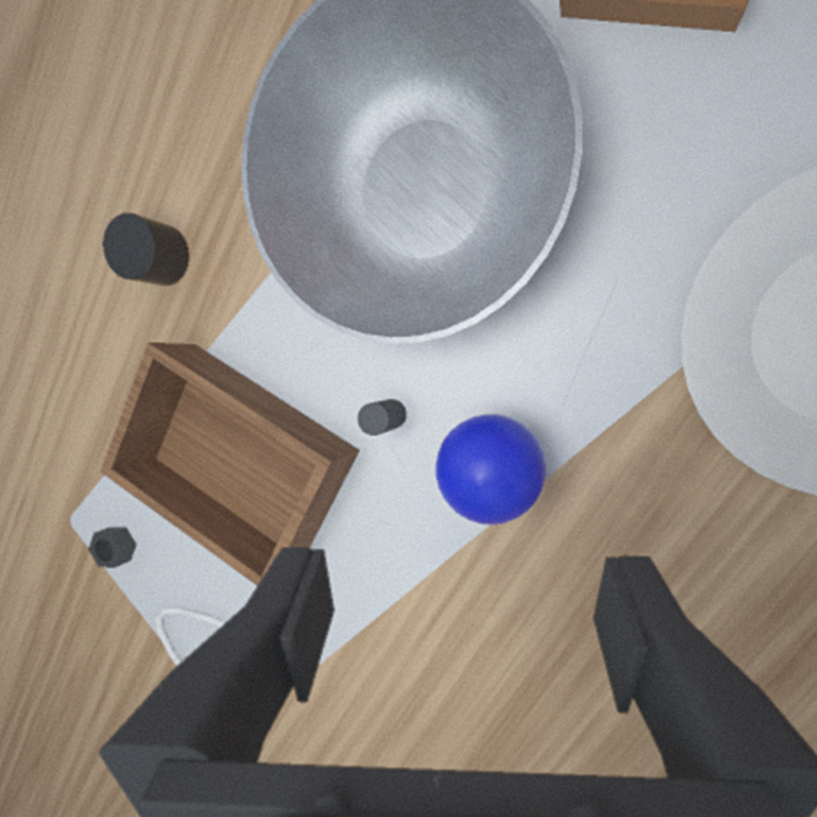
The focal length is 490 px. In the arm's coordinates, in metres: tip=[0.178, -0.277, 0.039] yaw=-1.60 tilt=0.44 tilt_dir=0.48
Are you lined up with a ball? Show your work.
Ball: at (491, 470)
Spot straight below the gripper: (522, 471)
Offset right in the picture ≈ -0.014 m
Offset up in the picture ≈ 0.001 m
Picture right, in the arm's axes = (cos(yaw), sin(yaw)) = (cos(-1.60), sin(-1.60)) = (-0.029, -1.000)
Picture up, in the arm's axes = (-sin(yaw), cos(yaw)) = (1.000, -0.029)
Move = offset right × picture right + offset up × picture up = -0.014 × (-0.029, -1.000) + 0.001 × (1.000, -0.029) = (0.001, 0.014) m
Goal = tip + move = (0.178, -0.277) + (0.001, 0.014) = (0.179, -0.263) m
Distance to move = √(0.001² + 0.014²) = 0.014 m
Lined up (within 0.02 m)? 0.014 < 0.02, so yes
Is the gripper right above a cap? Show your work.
Cap: at (382, 417)
Spot straight below the gripper: (522, 471)
Offset right in the picture ≈ -0.079 m
Offset up in the picture ≈ 0.020 m
Picture right, in the arm's axes = (cos(yaw), sin(yaw)) = (cos(-1.60), sin(-1.60)) = (-0.029, -1.000)
Picture up, in the arm's axes = (-sin(yaw), cos(yaw)) = (1.000, -0.029)
Move = offset right × picture right + offset up × picture up = -0.079 × (-0.029, -1.000) + 0.020 × (1.000, -0.029) = (0.022, 0.078) m
Goal = tip + move = (0.178, -0.277) + (0.022, 0.078) = (0.200, -0.199) m
Distance to move = √(0.022² + 0.078²) = 0.081 m
Lined up (within 0.02 m)? 0.081 ≥ 0.02, so no
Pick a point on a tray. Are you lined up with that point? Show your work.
Tray: at (224, 457)
Spot straight below the gripper: (522, 471)
Offset right in the picture ≈ -0.201 m
Offset up in the picture ≈ -0.016 m (measured in the arm's xy plane; from this camera angle, the point appears above the landing spot)
Picture right, in the arm's axes = (cos(yaw), sin(yaw)) = (cos(-1.60), sin(-1.60)) = (-0.029, -1.000)
Picture up, in the arm's axes = (-sin(yaw), cos(yaw)) = (1.000, -0.029)
Move = offset right × picture right + offset up × picture up = -0.201 × (-0.029, -1.000) + (-0.016) × (1.000, -0.029) = (-0.010, 0.201) m
Goal = tip + move = (0.178, -0.277) + (-0.010, 0.201) = (0.168, -0.076) m
Distance to move = √((-0.010)² + 0.201²) = 0.201 m
Lined up (within 0.02 m)? 0.201 ≥ 0.02, so no
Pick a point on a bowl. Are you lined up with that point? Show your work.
Bowl: at (412, 161)
Spot straight below the gripper: (522, 471)
Offset right in the picture ≈ -0.071 m
Offset up in the picture ≈ 0.158 m
Picture right, in the arm's axes = (cos(yaw), sin(yaw)) = (cos(-1.60), sin(-1.60)) = (-0.029, -1.000)
Picture up, in the arm's axes = (-sin(yaw), cos(yaw)) = (1.000, -0.029)
Move = offset right × picture right + offset up × picture up = -0.071 × (-0.029, -1.000) + 0.158 × (1.000, -0.029) = (0.160, 0.066) m
Goal = tip + move = (0.178, -0.277) + (0.160, 0.066) = (0.338, -0.211) m
Distance to move = √(0.160² + 0.066²) = 0.173 m
Lined up (within 0.02 m)? 0.173 ≥ 0.02, so no
